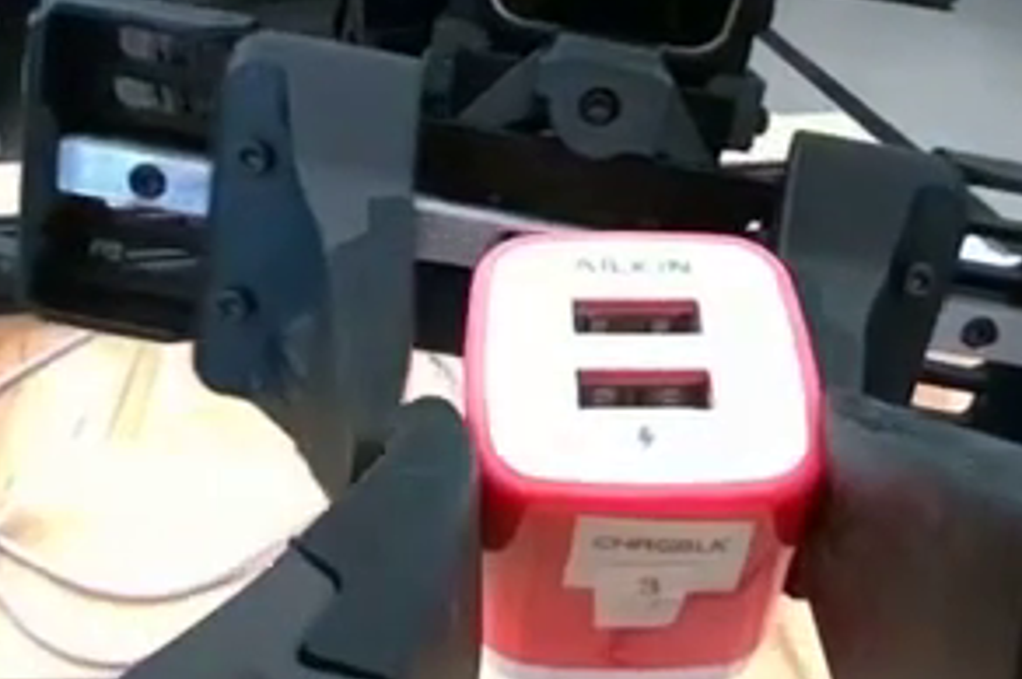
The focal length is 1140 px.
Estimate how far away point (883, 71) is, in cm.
297.6
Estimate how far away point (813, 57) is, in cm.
308.9
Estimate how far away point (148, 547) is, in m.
0.42
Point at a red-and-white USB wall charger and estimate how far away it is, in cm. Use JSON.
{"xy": [642, 365], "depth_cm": 10.1}
